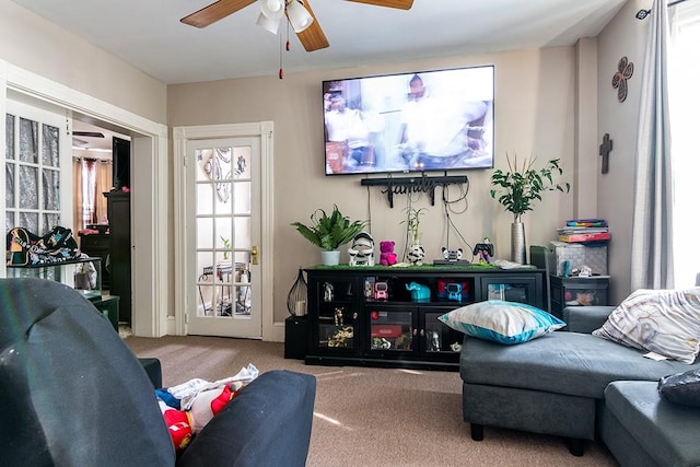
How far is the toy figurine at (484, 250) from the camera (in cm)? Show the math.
Opposite edges: (484, 237), (484, 263)
Actual size ≈ 22.0 cm
Apparent size = 263 - 237 = 26 px
Focal length ≈ 370 px
Depth = focal length · actual size / apparent size = 370 · 22.0 / 26 = 313.1 cm
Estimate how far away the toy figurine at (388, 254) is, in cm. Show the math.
Opposite edges: (388, 240), (388, 265)
Actual size ≈ 21.9 cm
Apparent size = 265 - 240 = 25 px
Depth = focal length · actual size / apparent size = 370 · 21.9 / 25 = 324.1 cm
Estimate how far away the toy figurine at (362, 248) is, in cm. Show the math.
Opposite edges: (362, 232), (362, 265)
Actual size ≈ 29.0 cm
Apparent size = 265 - 232 = 33 px
Depth = focal length · actual size / apparent size = 370 · 29.0 / 33 = 325.2 cm
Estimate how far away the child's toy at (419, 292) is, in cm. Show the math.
Opposite edges: (406, 289), (430, 289)
Actual size ≈ 19.9 cm
Apparent size = 430 - 406 = 24 px
Depth = focal length · actual size / apparent size = 370 · 19.9 / 24 = 306.8 cm
